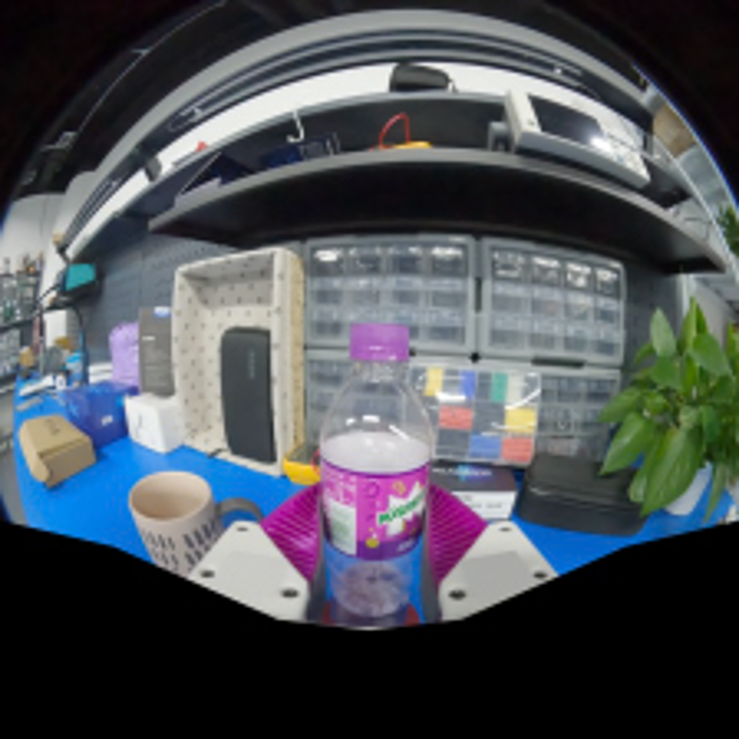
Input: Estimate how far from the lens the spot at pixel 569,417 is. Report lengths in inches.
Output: 15.2
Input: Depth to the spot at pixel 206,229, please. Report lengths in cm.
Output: 49.7
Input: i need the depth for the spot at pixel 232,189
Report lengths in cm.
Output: 32.5
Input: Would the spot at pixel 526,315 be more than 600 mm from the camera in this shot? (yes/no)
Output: No.
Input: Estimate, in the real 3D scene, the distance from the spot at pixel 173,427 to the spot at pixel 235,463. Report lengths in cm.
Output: 15.9
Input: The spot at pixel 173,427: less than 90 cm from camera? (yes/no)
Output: Yes.
